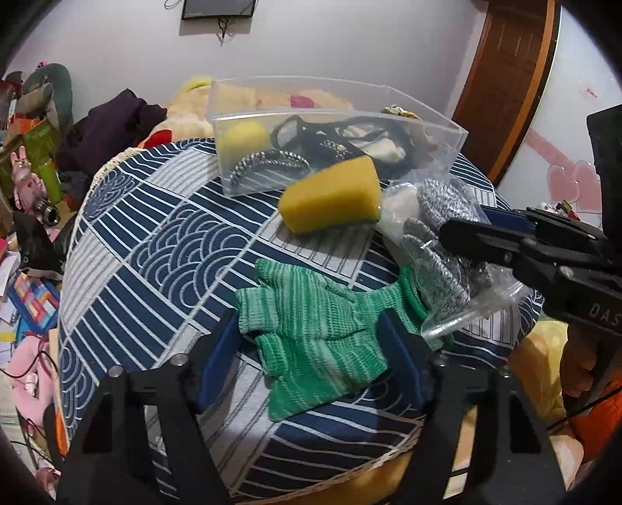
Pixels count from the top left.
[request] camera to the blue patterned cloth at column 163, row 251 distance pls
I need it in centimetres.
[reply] 14.4
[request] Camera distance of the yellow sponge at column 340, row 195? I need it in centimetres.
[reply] 13.6
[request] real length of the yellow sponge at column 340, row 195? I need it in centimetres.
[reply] 6.5
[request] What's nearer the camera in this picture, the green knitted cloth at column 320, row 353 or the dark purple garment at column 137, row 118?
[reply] green knitted cloth
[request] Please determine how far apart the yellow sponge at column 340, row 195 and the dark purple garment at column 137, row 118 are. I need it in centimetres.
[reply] 62.9
